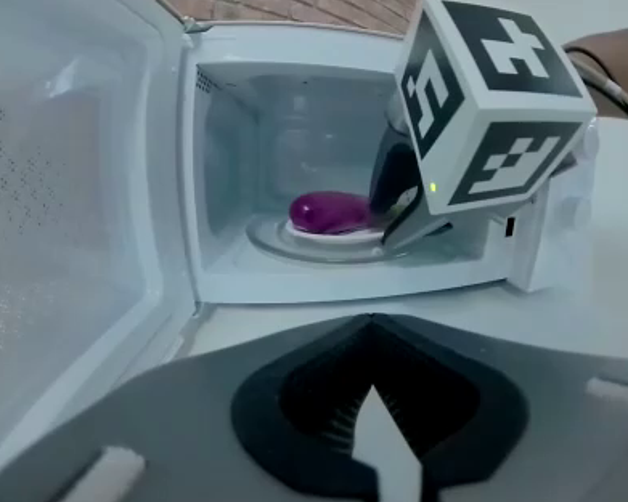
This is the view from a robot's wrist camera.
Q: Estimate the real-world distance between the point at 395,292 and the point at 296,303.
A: ~100 millimetres
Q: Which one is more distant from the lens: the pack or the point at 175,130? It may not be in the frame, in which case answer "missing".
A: missing
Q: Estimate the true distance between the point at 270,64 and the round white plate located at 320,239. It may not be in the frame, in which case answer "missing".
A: ~165 millimetres
